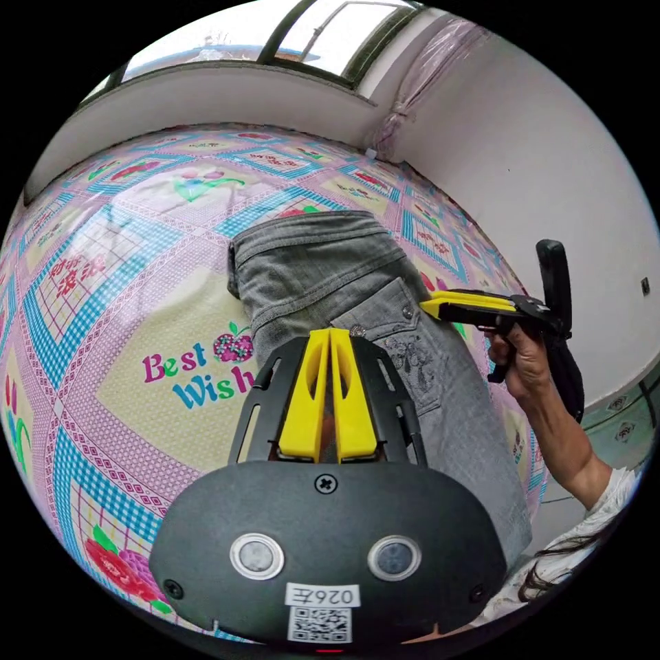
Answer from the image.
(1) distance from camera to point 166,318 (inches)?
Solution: 5.3 inches.
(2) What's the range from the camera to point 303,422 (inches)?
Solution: 2.8 inches.
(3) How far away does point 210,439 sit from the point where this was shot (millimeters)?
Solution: 114 millimeters.
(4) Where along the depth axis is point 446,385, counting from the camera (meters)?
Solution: 0.203 meters.
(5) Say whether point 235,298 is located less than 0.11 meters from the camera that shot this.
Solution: No.
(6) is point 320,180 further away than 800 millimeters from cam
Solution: No.
